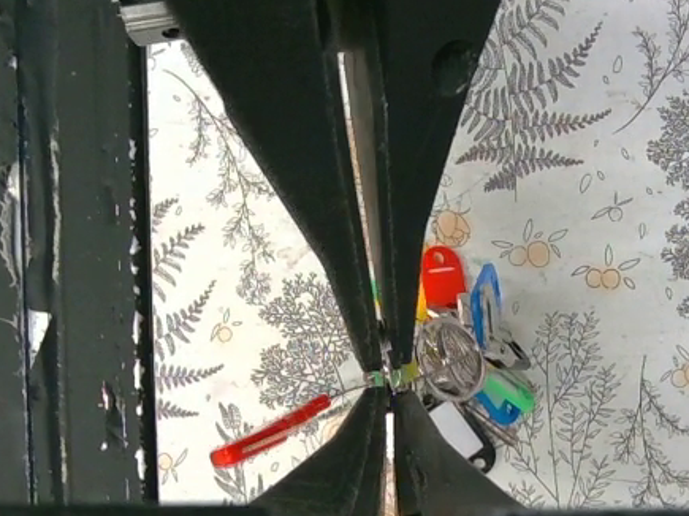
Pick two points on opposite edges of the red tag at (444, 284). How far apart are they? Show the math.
Real size ≈ 3.0 cm
Opposite edges: (438, 247), (448, 307)
Size in pixels = √((448 - 438)² + (307 - 247)²) = 61 px
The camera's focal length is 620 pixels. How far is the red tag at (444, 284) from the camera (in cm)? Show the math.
Depth = focal length · real size / size in pixels = 620 · 3.0 / 61 = 30.5 cm
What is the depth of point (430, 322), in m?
0.28
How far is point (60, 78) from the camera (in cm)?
32.0
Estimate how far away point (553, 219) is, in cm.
30.1
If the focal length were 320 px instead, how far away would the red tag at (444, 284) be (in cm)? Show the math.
Depth = focal length · real size / size in pixels = 320 · 3.0 / 61 = 15.7 cm
